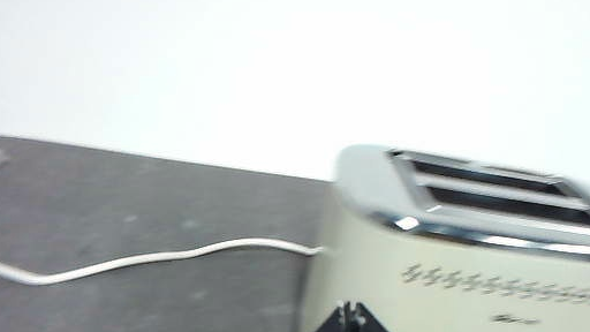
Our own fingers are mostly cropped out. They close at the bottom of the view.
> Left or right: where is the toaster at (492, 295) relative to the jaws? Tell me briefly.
My answer: right.
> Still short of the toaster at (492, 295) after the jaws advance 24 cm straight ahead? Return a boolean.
false
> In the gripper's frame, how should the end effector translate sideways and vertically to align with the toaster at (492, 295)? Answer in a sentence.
You'd move 9.1 cm to the right and 9.6 cm down.
